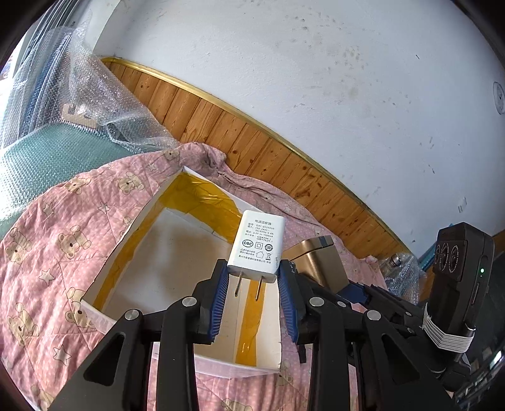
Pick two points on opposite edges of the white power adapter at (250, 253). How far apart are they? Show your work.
Physical size ≈ 3.0 cm
Opposite edges: (231, 250), (280, 260)
Size in the image = √((280 − 231)² + (260 − 250)²) = 50 px
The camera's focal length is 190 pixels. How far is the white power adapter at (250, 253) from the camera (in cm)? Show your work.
Depth = focal length × physical size / size in the image = 190 × 3.0 / 50 = 11.4 cm
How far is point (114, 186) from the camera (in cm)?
32.8
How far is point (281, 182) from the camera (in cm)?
70.7
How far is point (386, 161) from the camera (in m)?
0.621
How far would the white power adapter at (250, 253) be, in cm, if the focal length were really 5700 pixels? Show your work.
Depth = focal length × physical size / size in the image = 5700 × 3.0 / 50 = 342.0 cm
